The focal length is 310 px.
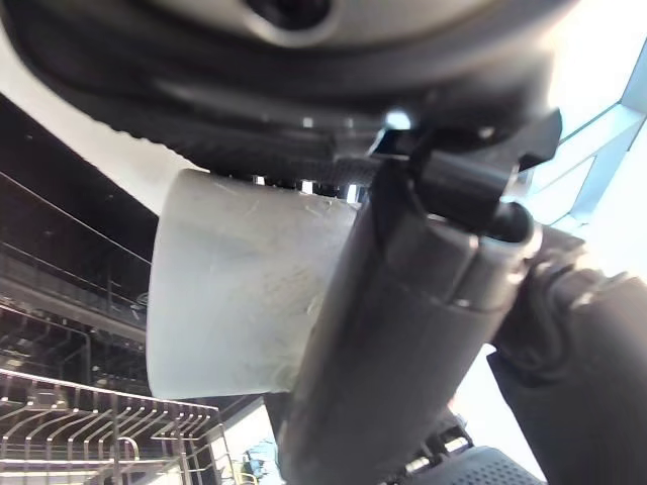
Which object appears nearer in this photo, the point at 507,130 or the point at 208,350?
the point at 507,130

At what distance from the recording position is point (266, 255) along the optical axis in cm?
7.8

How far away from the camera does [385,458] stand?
0.232 feet

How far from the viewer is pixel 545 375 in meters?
0.064

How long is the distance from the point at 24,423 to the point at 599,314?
0.459 m

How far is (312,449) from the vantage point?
7.3 centimetres

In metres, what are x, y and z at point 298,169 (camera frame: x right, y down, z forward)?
(-0.009, -0.019, 0.068)

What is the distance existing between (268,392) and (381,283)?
0.192 ft

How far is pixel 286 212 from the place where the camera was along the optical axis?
0.081m

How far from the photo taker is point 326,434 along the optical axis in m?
0.070

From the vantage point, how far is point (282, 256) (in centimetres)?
7.9

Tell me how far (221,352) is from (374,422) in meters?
0.042

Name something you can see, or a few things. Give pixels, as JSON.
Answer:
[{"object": "cup", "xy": [227, 293]}]

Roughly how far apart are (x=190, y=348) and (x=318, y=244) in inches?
1.66

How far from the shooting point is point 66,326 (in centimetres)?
27.1

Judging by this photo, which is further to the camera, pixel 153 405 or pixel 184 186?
pixel 153 405

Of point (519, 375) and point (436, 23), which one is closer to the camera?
point (436, 23)

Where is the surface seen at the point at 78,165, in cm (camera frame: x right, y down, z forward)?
(-14.6, -5.0, 17.1)
